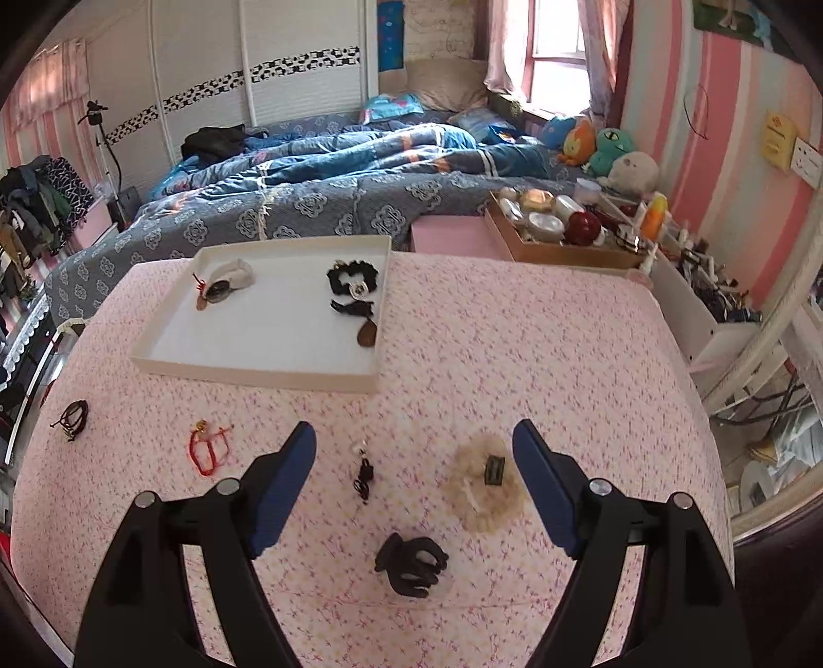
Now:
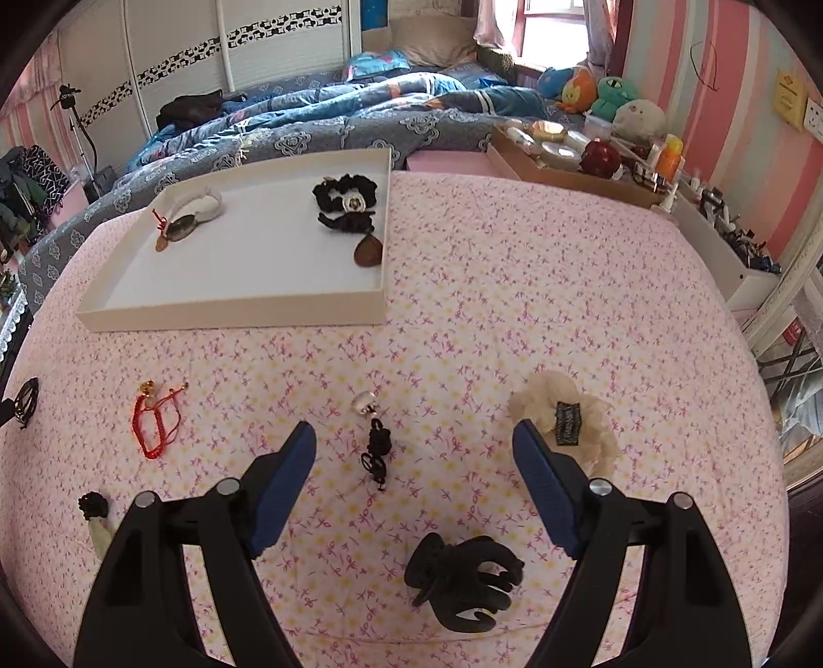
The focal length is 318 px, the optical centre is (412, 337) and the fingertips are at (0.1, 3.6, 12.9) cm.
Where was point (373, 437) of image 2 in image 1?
[362, 470]
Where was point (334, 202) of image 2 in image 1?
[343, 287]
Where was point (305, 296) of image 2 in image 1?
[320, 373]
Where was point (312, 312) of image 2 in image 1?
[325, 383]
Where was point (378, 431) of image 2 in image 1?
[366, 466]
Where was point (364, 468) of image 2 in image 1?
[355, 489]
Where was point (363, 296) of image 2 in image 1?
[362, 377]
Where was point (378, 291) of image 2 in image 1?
[372, 374]
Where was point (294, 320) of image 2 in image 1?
[313, 386]
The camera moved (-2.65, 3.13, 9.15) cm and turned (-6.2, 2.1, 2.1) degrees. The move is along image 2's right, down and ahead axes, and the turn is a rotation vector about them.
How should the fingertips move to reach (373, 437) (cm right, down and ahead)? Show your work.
In image 1: (362, 470)
Lens distortion: too large to triangulate
Estimated depth ≈ 16.4 cm
Right of the camera ≈ -2.1 cm
Down from the camera ≈ 5.4 cm
From the fingertips = (right, down, depth) - fingertips = (-2.1, 5.4, 16.4) - (0.1, 3.6, 12.9) = (-2.2, 1.8, 3.5) cm
Between the fingers? no
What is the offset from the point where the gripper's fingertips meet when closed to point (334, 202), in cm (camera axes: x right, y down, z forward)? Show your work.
In image 1: (343, 287)
Lens distortion: too large to triangulate
Estimated depth ≈ 28.3 cm
Right of the camera ≈ -7.6 cm
Down from the camera ≈ -13.2 cm
From the fingertips = (right, down, depth) - fingertips = (-7.6, -13.2, 28.3) - (0.1, 3.6, 12.9) = (-7.7, -16.8, 15.4) cm
Between the fingers? no
